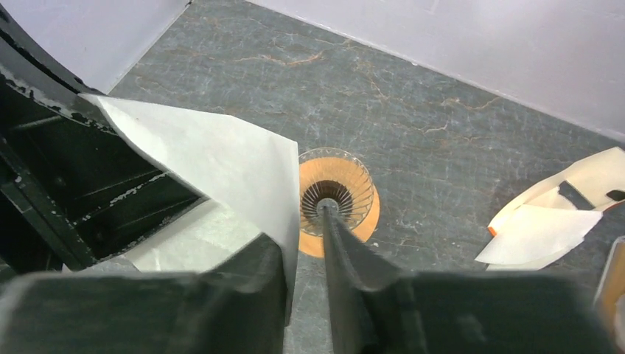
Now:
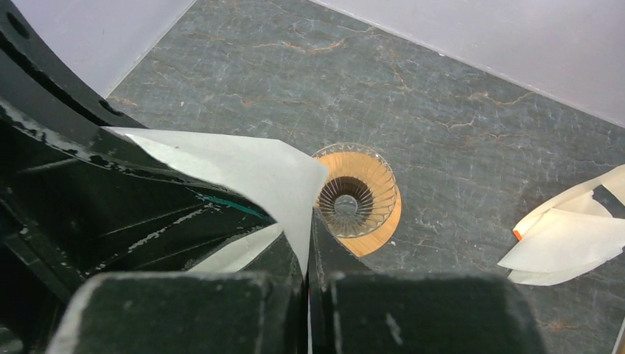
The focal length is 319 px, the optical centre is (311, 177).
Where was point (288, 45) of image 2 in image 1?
[269, 58]
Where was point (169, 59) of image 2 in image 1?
[152, 74]
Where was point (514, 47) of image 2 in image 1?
[480, 56]
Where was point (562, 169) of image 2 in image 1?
[530, 167]
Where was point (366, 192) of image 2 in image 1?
[346, 194]
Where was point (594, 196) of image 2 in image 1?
[560, 191]
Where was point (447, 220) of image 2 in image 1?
[426, 220]
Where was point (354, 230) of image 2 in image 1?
hidden
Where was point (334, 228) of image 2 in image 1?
[315, 229]
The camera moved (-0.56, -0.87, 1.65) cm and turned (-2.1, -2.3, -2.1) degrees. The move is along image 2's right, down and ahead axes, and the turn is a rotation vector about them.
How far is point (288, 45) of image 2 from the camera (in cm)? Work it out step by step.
Same point in image 1: (269, 58)
Lens distortion: small
Without the rotation = (269, 58) rotated by (2.1, 2.3, 2.1) degrees = (286, 44)
Parallax in x = 286 − 288 = -2 px, too small to triangulate
Estimated depth ≈ 62.1 cm
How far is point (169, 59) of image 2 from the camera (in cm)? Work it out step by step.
Same point in image 1: (152, 74)
Lens distortion: small
Without the rotation = (152, 74) rotated by (2.1, 2.3, 2.1) degrees = (170, 57)
Parallax in y = 57 − 59 = -2 px, too small to triangulate
Estimated depth ≈ 64.0 cm
